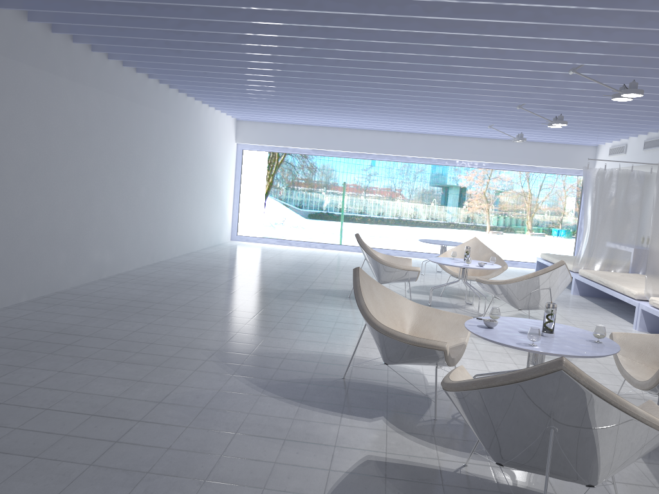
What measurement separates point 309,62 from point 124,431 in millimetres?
4083

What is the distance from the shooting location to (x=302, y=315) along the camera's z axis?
5.56 meters

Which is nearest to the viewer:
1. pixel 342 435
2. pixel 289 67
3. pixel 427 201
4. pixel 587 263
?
pixel 342 435

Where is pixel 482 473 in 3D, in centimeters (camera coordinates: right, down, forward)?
(71, 105, 264)

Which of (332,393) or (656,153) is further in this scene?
(656,153)

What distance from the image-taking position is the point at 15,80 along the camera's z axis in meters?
4.79

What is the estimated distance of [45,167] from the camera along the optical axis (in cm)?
532

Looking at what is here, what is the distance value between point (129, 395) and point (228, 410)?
22.8 inches

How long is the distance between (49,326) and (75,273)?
65.9 inches

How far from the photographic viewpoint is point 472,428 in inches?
90.7

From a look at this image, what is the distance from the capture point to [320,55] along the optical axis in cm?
533

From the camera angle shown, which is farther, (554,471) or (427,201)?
(427,201)

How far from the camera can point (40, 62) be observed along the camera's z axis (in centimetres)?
511

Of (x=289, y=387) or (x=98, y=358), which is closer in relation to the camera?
(x=289, y=387)

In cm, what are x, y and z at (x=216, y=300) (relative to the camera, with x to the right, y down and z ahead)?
(-117, 56, 590)

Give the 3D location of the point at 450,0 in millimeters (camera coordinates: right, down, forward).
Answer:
(746, -1513, 3508)

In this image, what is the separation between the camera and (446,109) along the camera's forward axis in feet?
26.1

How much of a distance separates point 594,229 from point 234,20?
6.20 meters

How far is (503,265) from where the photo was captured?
726 cm

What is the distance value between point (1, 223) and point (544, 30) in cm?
456

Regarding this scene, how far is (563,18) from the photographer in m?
3.77

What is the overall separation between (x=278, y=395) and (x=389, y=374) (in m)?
0.92

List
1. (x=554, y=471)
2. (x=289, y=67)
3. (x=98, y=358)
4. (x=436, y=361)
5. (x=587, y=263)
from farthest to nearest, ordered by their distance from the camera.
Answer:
(x=587, y=263) → (x=289, y=67) → (x=98, y=358) → (x=436, y=361) → (x=554, y=471)
